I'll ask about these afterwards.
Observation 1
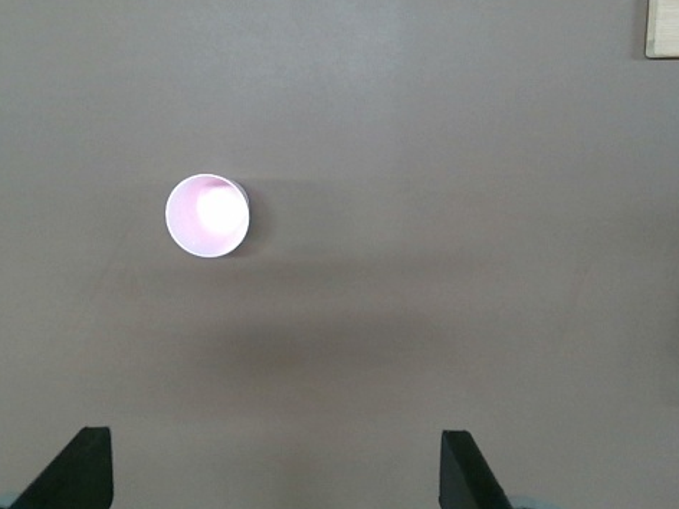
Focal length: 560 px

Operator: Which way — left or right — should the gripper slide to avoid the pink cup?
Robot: right
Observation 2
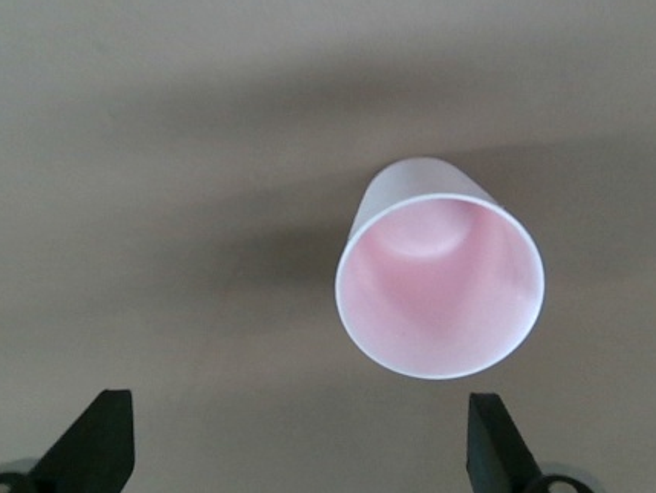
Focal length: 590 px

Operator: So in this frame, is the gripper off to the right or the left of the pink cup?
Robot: left
